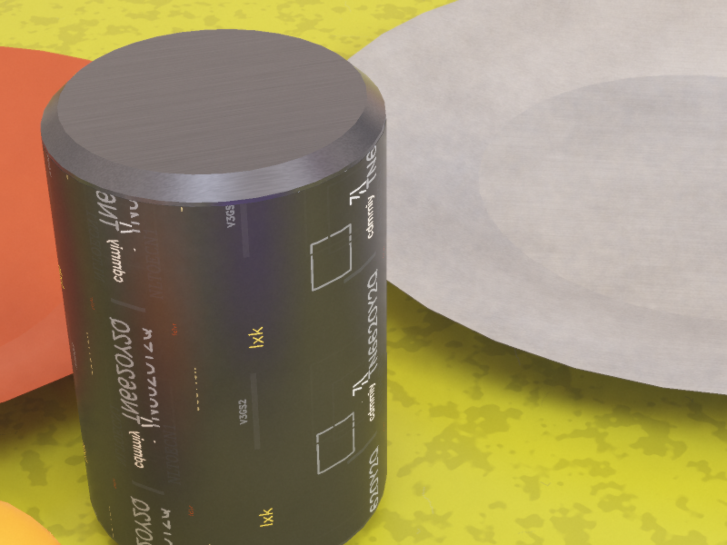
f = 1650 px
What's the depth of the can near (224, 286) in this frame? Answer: around 335 mm
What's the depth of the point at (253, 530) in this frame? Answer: around 373 mm
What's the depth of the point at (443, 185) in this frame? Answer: around 519 mm
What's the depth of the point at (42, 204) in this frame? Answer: around 519 mm
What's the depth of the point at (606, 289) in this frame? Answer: around 477 mm
